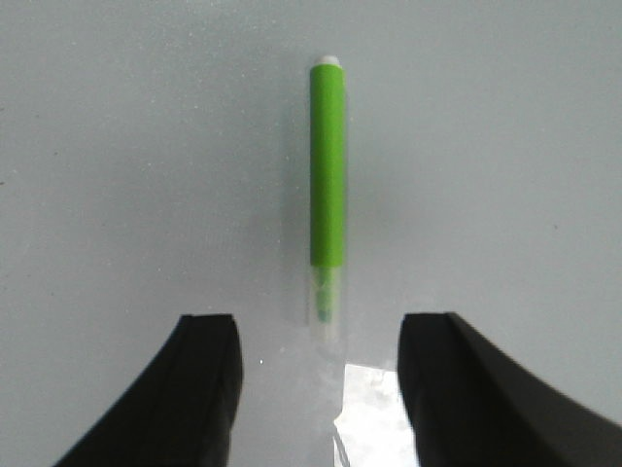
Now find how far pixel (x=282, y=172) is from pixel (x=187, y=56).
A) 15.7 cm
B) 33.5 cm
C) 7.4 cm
C)
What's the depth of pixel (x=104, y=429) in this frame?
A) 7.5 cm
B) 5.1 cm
A)
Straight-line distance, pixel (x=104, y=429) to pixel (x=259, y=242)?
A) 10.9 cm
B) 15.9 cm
B)
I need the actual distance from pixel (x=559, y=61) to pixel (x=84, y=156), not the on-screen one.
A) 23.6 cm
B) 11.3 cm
A)
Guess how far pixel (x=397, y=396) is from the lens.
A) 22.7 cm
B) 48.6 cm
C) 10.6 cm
A)
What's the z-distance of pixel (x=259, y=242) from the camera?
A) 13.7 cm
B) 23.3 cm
B)
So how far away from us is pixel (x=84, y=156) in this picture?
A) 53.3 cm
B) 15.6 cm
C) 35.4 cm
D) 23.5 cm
D)
